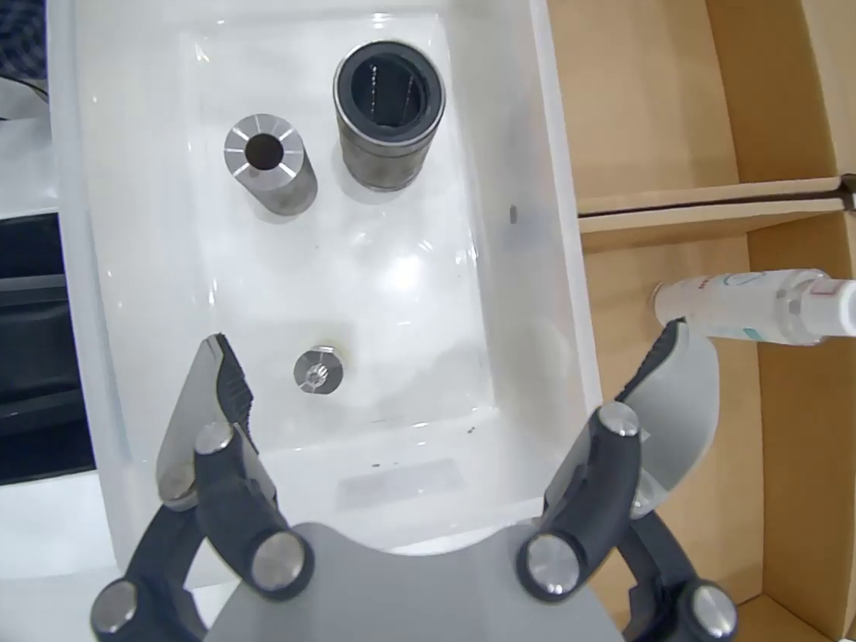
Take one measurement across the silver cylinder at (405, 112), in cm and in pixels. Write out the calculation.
Physical size ≈ 4.9 cm
Edge pixels: (338, 123), (444, 106)
Apparent size = √((444 − 338)² + (123 − 106)²) = 107 px
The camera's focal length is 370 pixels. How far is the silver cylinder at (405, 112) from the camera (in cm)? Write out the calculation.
Distance from the camera = focal length × physical size / apparent size = 370 × 4.9 / 107 = 16.9 cm
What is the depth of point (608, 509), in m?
0.069
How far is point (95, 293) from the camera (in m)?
0.126
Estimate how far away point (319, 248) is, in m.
0.232
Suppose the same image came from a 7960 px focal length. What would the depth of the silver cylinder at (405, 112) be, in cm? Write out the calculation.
Distance from the camera = focal length × physical size / apparent size = 7960 × 4.9 / 107 = 364.5 cm
